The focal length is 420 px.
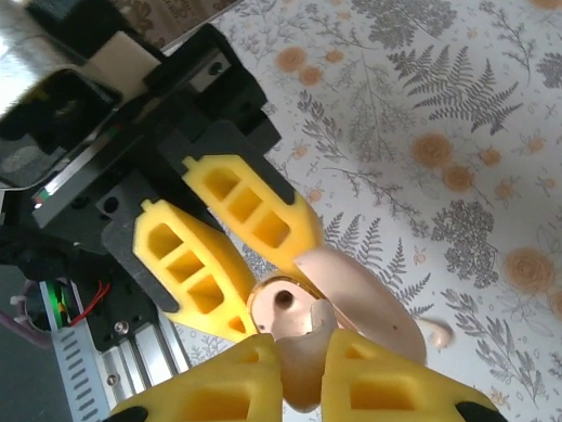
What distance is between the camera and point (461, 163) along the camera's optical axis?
420 millimetres

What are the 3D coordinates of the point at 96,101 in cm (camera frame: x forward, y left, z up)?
(11.4, 5.0, 3.0)

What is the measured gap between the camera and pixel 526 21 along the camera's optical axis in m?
0.461

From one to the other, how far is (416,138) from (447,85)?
2.99 inches

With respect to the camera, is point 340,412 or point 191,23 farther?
point 191,23

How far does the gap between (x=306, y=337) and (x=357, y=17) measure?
52.6cm

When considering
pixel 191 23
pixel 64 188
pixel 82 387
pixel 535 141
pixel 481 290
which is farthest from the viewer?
pixel 191 23

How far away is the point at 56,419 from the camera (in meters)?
0.437

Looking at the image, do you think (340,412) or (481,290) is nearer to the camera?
(340,412)

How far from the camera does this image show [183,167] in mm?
145

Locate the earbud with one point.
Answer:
(312, 363)

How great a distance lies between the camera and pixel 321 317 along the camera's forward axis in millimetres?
99

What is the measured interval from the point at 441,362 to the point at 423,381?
0.327 metres

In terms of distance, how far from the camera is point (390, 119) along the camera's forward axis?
18.14 inches

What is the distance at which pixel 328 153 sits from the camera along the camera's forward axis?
18.34 inches

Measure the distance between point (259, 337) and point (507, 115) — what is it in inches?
16.98

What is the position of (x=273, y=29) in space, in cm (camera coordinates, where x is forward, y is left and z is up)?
(56.0, 1.0, 24.4)

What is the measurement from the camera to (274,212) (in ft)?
0.471
